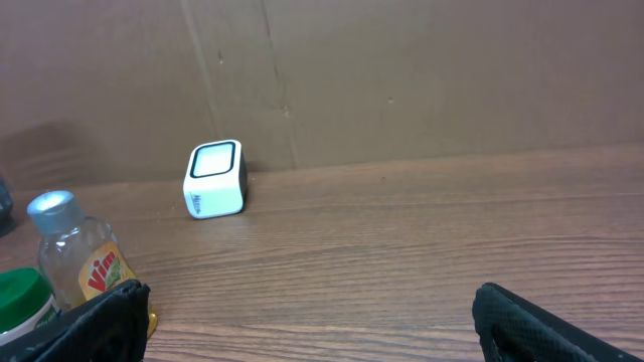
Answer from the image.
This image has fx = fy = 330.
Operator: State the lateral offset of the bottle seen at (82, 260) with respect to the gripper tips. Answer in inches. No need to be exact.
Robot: Best guess: 8 in to the left.
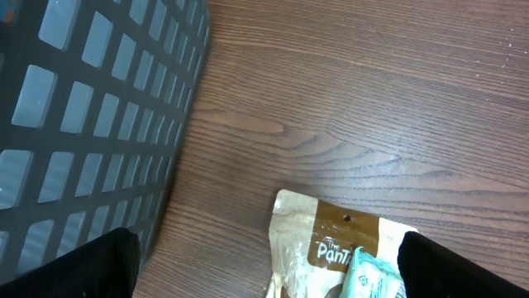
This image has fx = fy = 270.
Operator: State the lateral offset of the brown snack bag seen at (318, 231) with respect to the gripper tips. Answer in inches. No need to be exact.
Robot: Best guess: 2 in to the right.
